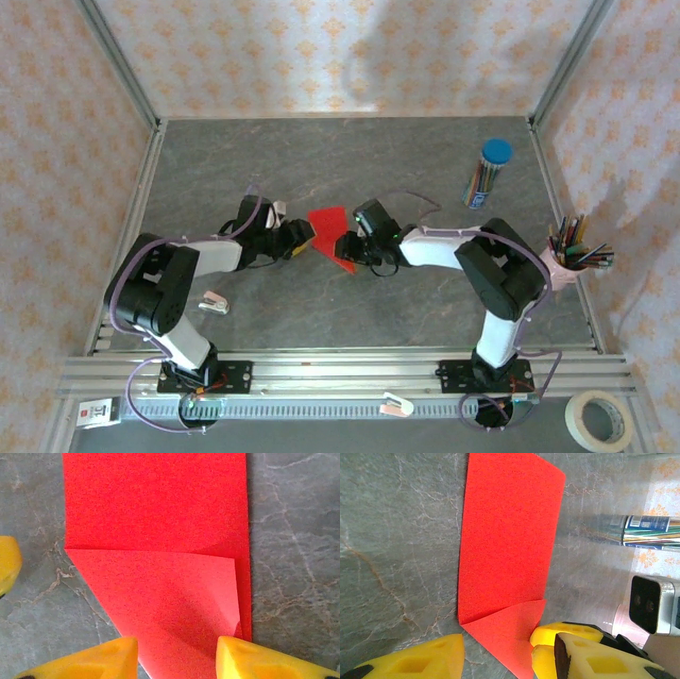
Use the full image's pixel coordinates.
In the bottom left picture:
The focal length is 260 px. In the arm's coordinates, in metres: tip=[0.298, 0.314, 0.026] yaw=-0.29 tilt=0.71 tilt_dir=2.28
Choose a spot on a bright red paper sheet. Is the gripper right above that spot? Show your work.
Bright red paper sheet: pixel (155, 472)
Going straight down, the gripper lands at: (187, 643)
Error right in the picture ~ -0.014 m
Error up in the picture ~ 0.064 m
Picture right, in the arm's axes = (cos(yaw), sin(yaw)) = (cos(-0.29), sin(-0.29)) = (0.958, -0.286)
Picture up, in the arm's axes = (-sin(yaw), cos(yaw)) = (0.286, 0.958)
Move = error right * picture right + error up * picture up = -0.014 * (0.958, -0.286) + 0.064 * (0.286, 0.958) = (0.005, 0.065) m
Target = tip + move = (0.298, 0.314) + (0.005, 0.065) = (0.303, 0.379) m
Length of the move = sqrt(0.005**2 + 0.065**2) = 0.065 m
Lined up (within 0.02 m)? 0.065 >= 0.02, so no
